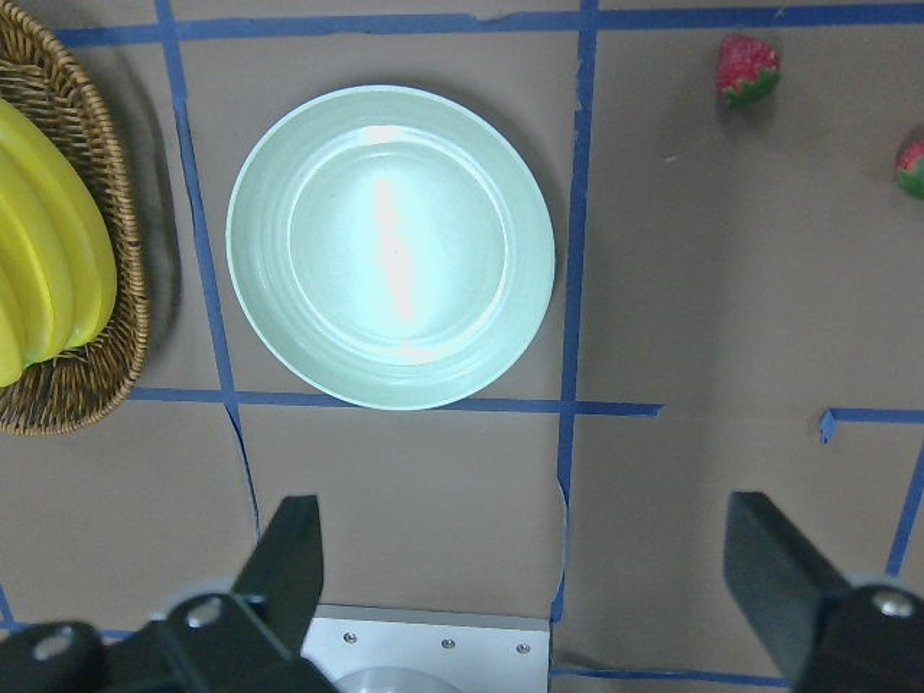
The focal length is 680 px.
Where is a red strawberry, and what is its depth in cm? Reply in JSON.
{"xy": [748, 64], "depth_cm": 34.0}
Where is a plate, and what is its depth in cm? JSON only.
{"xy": [393, 246], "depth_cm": 41.4}
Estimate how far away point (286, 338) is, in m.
0.430
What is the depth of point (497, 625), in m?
0.528
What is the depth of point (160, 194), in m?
0.422
